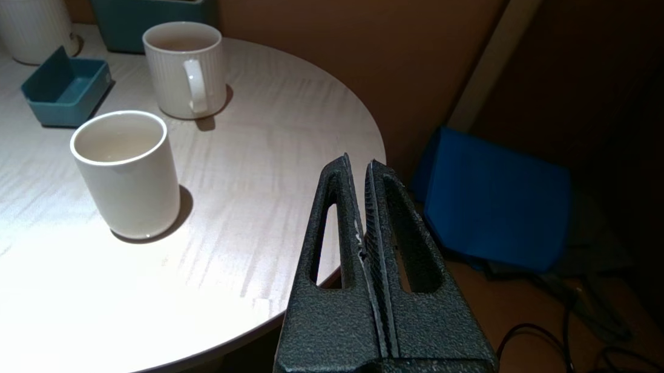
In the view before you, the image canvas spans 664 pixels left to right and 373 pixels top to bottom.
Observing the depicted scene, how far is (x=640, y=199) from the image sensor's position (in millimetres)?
731

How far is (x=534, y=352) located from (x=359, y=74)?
0.60 metres

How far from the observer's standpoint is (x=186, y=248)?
368mm

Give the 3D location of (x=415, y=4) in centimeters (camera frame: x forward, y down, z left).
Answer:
(69.8, -32.9, -15.0)

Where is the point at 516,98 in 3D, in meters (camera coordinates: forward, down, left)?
(0.773, -0.176, -0.367)

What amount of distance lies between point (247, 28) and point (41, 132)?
0.40 meters

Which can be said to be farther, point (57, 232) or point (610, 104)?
point (610, 104)

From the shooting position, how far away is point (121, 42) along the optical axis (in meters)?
0.62

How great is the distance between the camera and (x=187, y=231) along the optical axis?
1.257 feet

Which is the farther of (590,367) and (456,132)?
(456,132)

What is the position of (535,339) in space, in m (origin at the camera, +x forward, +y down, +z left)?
(0.660, 0.262, -0.347)

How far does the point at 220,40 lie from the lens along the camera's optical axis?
0.49 meters

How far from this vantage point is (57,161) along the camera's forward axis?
0.44 meters

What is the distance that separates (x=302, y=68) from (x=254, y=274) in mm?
413

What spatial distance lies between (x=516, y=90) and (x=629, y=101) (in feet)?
0.68

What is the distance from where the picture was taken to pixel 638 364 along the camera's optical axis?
65.2 cm

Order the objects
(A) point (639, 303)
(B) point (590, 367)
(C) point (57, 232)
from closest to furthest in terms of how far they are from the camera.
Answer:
(C) point (57, 232) → (B) point (590, 367) → (A) point (639, 303)

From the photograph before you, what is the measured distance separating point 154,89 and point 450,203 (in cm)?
53.9

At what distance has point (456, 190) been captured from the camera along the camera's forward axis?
0.75m

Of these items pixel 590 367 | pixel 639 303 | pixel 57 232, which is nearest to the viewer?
pixel 57 232

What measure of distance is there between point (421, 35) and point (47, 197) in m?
0.65

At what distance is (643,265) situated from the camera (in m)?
0.73
